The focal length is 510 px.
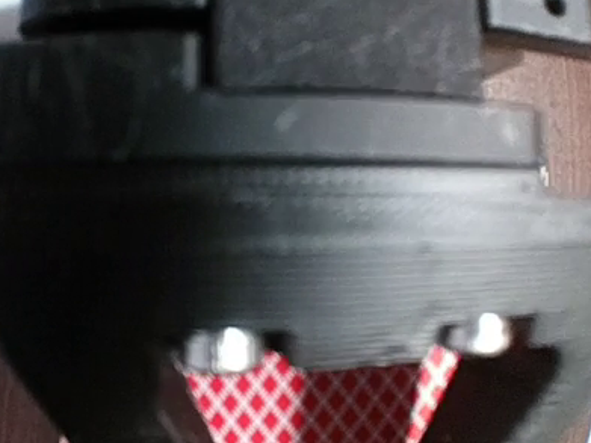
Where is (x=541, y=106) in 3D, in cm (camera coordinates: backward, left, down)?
(-30.6, -16.4, -7.7)

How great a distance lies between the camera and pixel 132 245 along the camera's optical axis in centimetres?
3.5

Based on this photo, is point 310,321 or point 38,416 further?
point 38,416

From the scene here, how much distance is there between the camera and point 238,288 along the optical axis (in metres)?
0.037

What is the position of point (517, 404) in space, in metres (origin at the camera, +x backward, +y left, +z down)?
(-0.050, -0.025, 0.020)

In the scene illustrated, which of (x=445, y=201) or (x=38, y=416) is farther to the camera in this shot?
(x=38, y=416)

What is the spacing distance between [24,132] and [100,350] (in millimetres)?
18

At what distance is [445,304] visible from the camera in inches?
1.62

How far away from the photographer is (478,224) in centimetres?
3.9

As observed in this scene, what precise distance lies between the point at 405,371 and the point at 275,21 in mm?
54

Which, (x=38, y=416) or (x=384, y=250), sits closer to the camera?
(x=384, y=250)

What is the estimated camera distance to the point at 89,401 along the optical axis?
39 mm

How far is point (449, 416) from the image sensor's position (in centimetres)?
5.9

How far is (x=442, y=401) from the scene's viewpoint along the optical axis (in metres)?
0.061

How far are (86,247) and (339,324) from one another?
2.0cm

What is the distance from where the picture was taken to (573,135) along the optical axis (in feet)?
0.997

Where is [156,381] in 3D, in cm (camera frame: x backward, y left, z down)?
(-4.0, 1.1, 1.3)

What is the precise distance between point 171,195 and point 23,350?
0.70 inches

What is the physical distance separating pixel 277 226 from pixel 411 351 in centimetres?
1.7

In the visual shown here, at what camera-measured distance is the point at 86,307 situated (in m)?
0.036

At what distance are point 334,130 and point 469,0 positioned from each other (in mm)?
20
